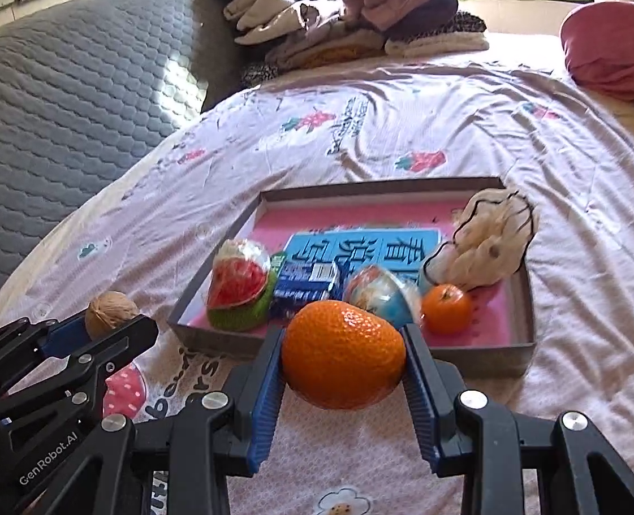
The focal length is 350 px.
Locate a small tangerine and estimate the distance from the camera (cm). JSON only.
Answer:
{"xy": [447, 308], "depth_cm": 22.9}

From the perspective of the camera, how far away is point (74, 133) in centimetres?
68.9

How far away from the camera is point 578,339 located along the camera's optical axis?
0.655ft

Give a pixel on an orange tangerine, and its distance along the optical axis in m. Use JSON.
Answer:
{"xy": [343, 361], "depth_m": 0.095}

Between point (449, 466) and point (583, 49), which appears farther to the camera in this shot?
point (583, 49)

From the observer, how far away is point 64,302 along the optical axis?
0.406 metres

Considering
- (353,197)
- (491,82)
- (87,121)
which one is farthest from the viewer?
(87,121)

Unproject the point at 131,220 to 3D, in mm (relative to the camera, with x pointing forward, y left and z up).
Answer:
(545, 326, 62)

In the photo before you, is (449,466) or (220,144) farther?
(220,144)

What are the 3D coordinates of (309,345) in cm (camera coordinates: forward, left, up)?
(10.0, 0.2, -2.6)

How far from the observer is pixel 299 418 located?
225mm

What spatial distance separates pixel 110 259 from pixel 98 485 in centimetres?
49.5

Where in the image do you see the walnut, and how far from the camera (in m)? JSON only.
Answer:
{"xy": [110, 308], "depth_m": 0.157}

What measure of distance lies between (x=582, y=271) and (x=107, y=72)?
1130mm

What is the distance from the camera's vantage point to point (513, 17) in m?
1.872

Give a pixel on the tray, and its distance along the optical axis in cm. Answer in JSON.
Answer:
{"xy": [484, 351], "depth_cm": 19.3}

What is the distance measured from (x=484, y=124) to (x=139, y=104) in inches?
36.76

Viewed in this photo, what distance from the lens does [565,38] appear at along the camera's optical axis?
0.575 m

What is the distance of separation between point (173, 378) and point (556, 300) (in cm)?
33.5

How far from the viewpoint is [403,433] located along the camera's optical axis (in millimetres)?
197

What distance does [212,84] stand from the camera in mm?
1159

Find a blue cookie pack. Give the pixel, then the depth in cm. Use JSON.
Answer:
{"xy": [304, 281], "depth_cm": 29.0}

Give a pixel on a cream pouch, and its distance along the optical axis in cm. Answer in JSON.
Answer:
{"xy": [490, 238], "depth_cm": 23.2}
